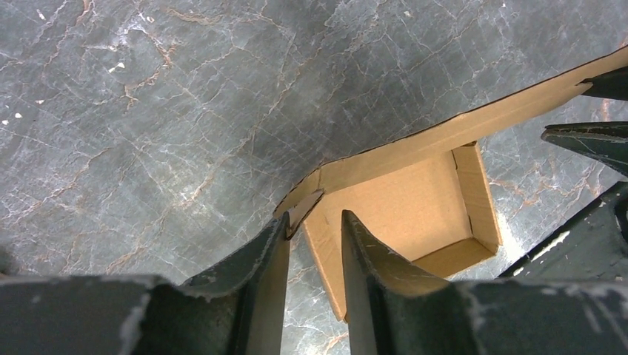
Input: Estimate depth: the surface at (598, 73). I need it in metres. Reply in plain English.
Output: Roughly 0.146 m.
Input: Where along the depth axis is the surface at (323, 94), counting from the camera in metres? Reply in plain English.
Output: Estimated at 0.214 m.
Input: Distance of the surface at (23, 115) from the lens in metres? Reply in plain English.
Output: Estimated at 0.176 m.
